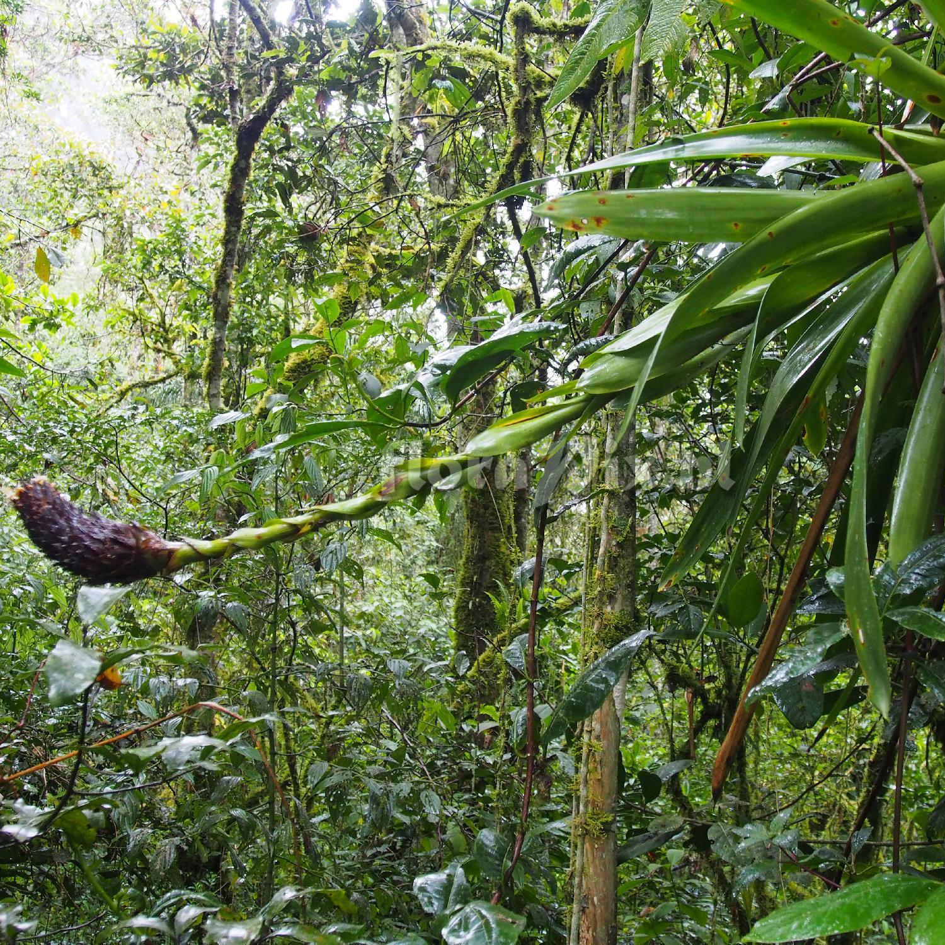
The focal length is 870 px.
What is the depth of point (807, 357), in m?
0.95
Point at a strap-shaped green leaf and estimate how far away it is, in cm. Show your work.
Position in the image: (855, 535)
Edge pixels: (874, 705), (939, 214)
Span in the image = sqrt((939 - 874)^2 + (705 - 214)^2) = 495 px
True span: about 45.2 cm
Distance = focal length * true span / span in the image = 870 * 45.2 / 495 = 79.4 cm
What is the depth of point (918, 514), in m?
0.82
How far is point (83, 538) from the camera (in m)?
0.62
